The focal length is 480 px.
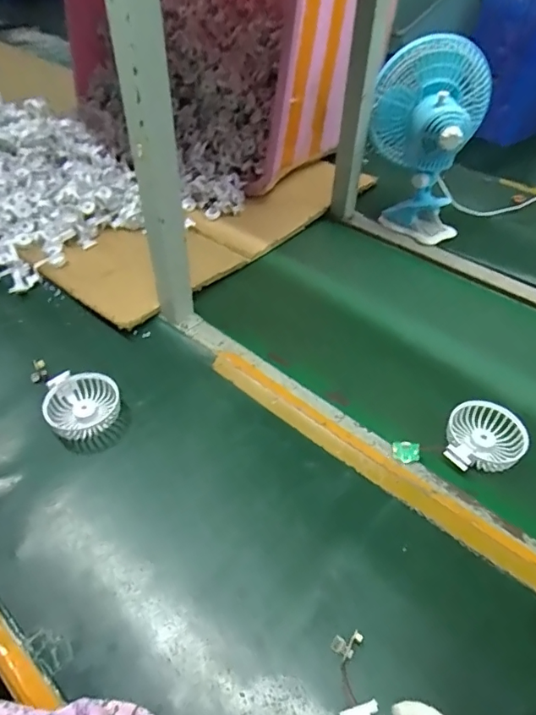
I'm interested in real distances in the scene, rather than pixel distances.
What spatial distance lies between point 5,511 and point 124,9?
53.2cm

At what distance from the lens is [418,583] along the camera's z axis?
0.471m

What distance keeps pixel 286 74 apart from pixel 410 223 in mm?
347

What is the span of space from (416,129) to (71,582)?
810 millimetres

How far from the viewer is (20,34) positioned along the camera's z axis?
1490 millimetres

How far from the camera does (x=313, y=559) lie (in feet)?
1.596

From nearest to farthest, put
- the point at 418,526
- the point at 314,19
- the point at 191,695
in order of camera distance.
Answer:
the point at 191,695
the point at 418,526
the point at 314,19

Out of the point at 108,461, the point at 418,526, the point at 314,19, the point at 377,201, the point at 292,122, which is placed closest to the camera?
the point at 418,526

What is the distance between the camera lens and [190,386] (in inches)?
25.58

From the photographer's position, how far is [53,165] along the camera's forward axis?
2.922ft

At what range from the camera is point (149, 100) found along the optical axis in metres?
0.507

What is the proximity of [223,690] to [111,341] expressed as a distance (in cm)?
46.7

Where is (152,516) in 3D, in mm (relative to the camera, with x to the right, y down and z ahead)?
(-127, 175, 527)

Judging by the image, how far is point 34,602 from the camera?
18.16 inches

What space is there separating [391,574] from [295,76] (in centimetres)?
81.1

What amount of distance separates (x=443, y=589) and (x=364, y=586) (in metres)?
0.077

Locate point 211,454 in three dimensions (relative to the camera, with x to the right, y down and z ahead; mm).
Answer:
(-68, 117, 578)

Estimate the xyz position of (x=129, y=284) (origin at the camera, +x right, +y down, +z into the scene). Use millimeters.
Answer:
(-233, -123, 806)

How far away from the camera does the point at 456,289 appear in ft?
2.499

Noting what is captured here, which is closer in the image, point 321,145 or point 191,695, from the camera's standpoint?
point 191,695

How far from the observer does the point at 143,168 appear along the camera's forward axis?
0.568 m

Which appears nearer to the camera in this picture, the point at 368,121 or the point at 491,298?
the point at 491,298

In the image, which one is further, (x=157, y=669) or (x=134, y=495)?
(x=134, y=495)
